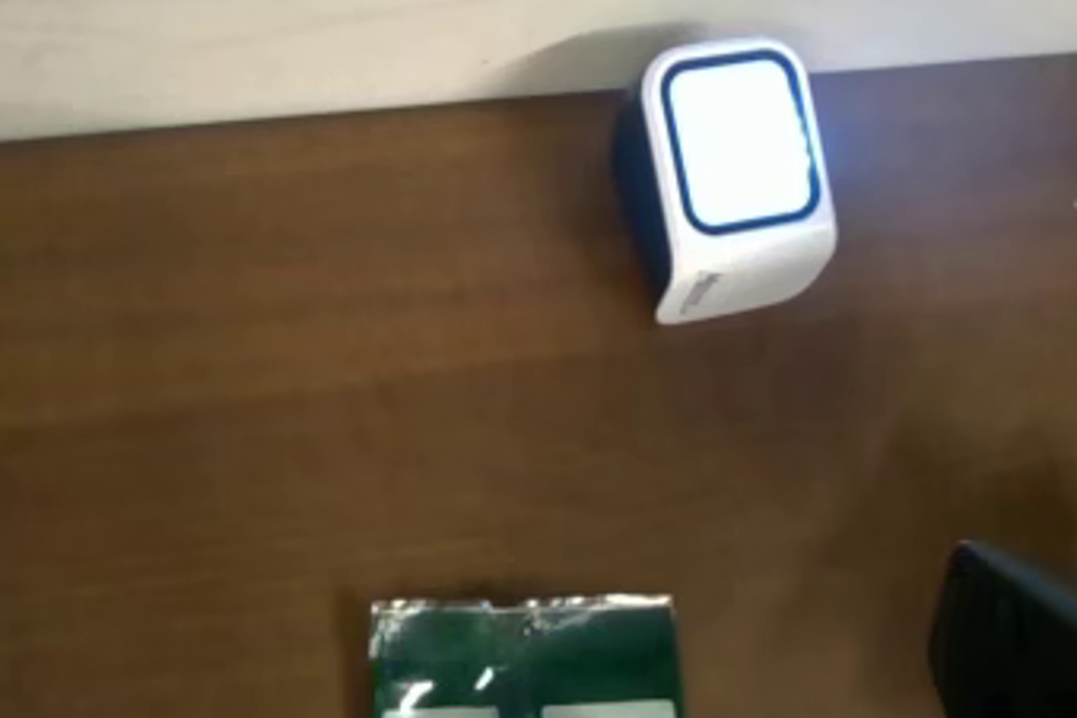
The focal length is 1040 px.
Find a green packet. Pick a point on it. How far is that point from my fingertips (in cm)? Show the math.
Where the fingertips would meet: pixel (425, 611), depth: about 9.5 cm
Green packet: pixel (525, 690), depth: about 45.4 cm
Ahead = object depth - fingertip depth = 45.4 - 9.5 = 35.9 cm
Right of the fingertips: about 4.1 cm
Down from the fingertips: about 16.3 cm
Straight-line distance = sqrt(ahead^2 + right^2 + down^2) = sqrt(35.9^2 + 4.1^2 + 16.3^2) = 39.6 cm
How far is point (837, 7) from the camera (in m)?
0.556
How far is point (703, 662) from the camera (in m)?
0.474
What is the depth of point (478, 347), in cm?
52.2
